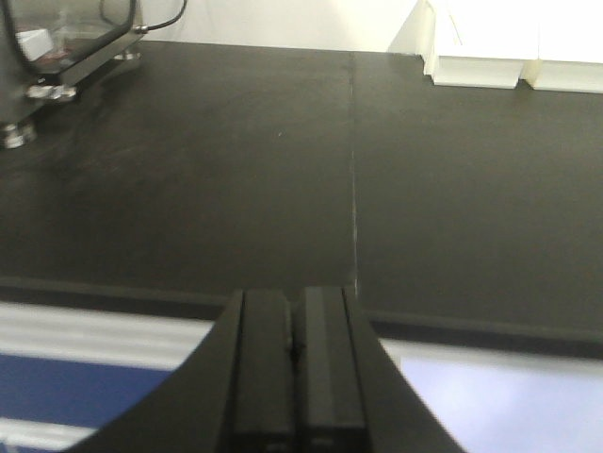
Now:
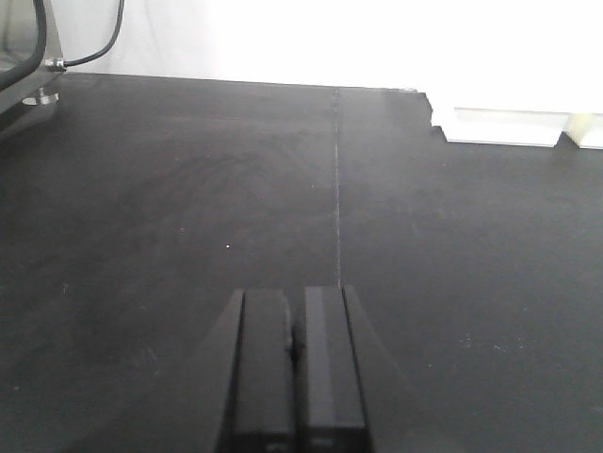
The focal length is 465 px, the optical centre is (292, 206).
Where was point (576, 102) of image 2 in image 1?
[528, 52]
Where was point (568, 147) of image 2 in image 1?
[525, 88]
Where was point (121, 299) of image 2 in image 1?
[216, 154]
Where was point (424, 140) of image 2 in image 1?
[418, 84]
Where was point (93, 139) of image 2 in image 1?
[173, 80]
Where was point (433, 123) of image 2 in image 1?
[425, 72]
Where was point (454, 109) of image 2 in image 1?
[438, 57]
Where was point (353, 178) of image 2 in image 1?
[363, 103]
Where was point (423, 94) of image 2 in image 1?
[419, 56]
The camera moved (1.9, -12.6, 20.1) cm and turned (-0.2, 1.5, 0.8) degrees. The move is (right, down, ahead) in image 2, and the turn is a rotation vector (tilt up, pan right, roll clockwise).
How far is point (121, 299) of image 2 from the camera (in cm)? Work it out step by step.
In image 1: (216, 154)
Lens distortion: small
Corrected for the turn = (216, 154) rotated by (0.2, -1.5, -0.8) degrees = (203, 153)
Shift in y = 153 - 299 = -146 px
Pixels from centre = 153 - 206 = -53 px
Depth = (focal length * move down - pixels from centre * move ahead) / shift = (465 * (-12.6) - (-53) * 20.1) / (-146) = (-5859 - (-1065.3)) / (-146) = -4793.7 / (-146) = 32.8 cm
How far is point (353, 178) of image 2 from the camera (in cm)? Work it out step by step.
In image 1: (363, 103)
Lens distortion: small
Corrected for the turn = (363, 103) rotated by (0.2, -1.5, -0.8) degrees = (349, 101)
Shift in y = 101 - 178 = -77 px
Pixels from centre = 101 - 206 = -105 px
Depth = (focal length * move down - pixels from centre * move ahead) / shift = (465 * (-12.6) - (-105) * 20.1) / (-77) = (-5859 - (-2110.5)) / (-77) = -3748.5 / (-77) = 48.7 cm
